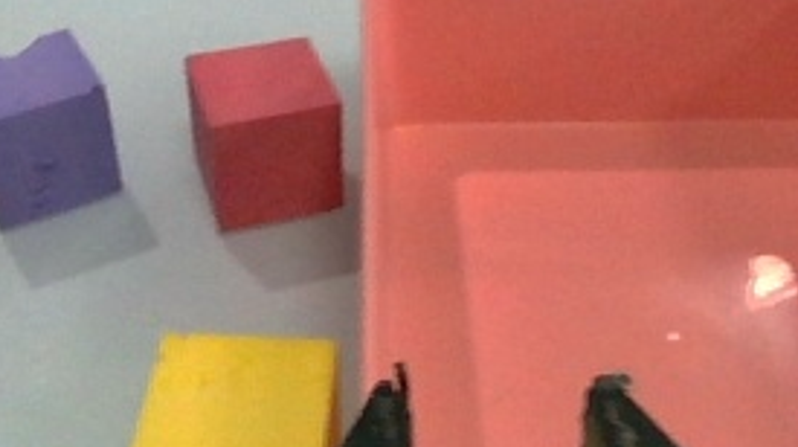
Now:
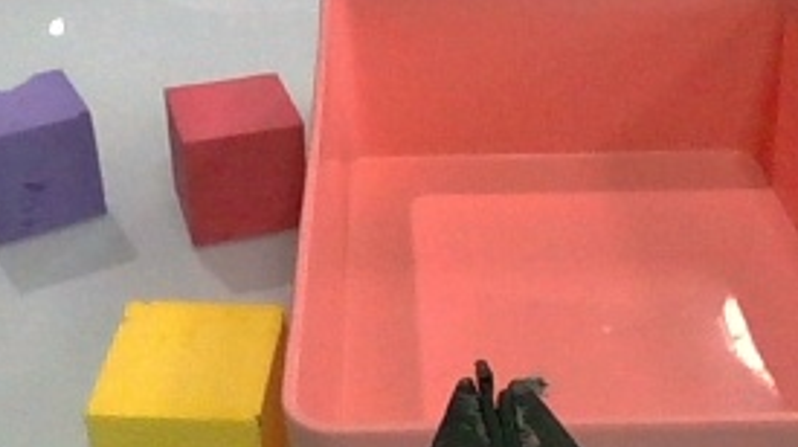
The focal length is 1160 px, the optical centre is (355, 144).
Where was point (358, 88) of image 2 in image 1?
[396, 52]
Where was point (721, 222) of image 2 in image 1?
[790, 207]
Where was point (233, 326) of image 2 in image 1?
[282, 367]
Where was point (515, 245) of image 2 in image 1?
[569, 233]
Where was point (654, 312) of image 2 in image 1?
[723, 316]
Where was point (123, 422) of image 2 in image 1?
out of view
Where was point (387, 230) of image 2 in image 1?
[429, 214]
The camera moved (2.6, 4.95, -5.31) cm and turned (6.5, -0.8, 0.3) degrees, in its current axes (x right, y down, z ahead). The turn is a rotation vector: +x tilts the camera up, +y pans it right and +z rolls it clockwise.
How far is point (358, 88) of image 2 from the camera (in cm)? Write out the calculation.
Match in image 1: (396, 52)
Lens distortion: small
With the camera's turn undone = (396, 52) rotated by (-6.5, 0.8, -0.3) degrees = (412, 184)
Shift in y = 184 - 88 = 96 px
Pixels from centre = 184 - 144 = 40 px
Depth = (focal length * move down - pixels from centre * move ahead) / shift = (1160 * 4.95 - 40 * (-5.31)) / 96 = (5742 - (-212.4)) / 96 = 5954.4 / 96 = 62.0 cm
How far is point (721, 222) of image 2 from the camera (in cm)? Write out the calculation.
Match in image 1: (790, 207)
Lens distortion: small
With the camera's turn undone = (790, 207) rotated by (-6.5, 0.8, -0.3) degrees = (815, 339)
Shift in y = 339 - 222 = 117 px
Pixels from centre = 339 - 144 = 195 px
Depth = (focal length * move down - pixels from centre * move ahead) / shift = (1160 * 4.95 - 195 * (-5.31)) / 117 = (5742 - (-1035.45)) / 117 = 6777.45 / 117 = 57.9 cm
